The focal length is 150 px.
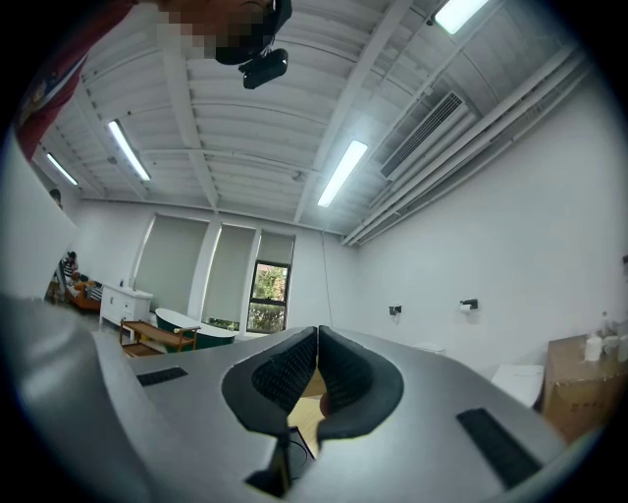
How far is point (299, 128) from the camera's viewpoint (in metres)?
1.694

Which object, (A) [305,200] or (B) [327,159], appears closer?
(B) [327,159]

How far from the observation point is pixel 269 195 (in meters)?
3.085

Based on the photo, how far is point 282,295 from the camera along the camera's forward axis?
3448mm

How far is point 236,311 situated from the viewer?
9.891 ft

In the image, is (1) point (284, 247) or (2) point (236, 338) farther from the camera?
(1) point (284, 247)

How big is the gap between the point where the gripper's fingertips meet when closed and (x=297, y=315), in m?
3.479

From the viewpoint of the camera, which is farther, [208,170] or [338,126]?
[208,170]

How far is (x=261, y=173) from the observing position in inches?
97.74

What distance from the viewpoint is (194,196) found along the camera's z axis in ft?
9.932

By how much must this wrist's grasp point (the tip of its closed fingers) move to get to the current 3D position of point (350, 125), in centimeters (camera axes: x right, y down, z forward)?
(47.2, -172.2, 148.1)

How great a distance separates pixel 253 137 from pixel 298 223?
216.1 cm

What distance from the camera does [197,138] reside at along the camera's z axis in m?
1.635

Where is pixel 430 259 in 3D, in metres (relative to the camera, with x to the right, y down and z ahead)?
(1.810, 0.131, 2.004)

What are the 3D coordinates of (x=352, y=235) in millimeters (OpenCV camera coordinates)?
(900, -394, 3518)

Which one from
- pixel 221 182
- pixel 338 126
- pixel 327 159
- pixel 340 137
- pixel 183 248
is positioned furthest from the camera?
pixel 183 248

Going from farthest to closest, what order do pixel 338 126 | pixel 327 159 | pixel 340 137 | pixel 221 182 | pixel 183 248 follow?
pixel 183 248
pixel 221 182
pixel 327 159
pixel 340 137
pixel 338 126

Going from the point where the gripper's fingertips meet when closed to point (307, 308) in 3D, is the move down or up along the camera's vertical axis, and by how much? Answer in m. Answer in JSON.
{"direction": "down", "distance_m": 1.298}

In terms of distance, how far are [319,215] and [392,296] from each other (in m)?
2.499

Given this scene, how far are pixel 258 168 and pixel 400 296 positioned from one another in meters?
3.478

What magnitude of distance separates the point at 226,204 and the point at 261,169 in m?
1.504

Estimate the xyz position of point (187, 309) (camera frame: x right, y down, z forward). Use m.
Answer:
(-2.877, 1.317, 2.611)

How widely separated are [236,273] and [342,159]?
320.5 cm

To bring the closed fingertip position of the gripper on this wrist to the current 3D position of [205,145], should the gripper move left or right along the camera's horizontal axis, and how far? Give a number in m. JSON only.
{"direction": "left", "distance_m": 1.829}

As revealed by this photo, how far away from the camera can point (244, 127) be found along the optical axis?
1634mm

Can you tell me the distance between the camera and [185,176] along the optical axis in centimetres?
237.5

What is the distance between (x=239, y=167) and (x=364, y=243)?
3442 mm
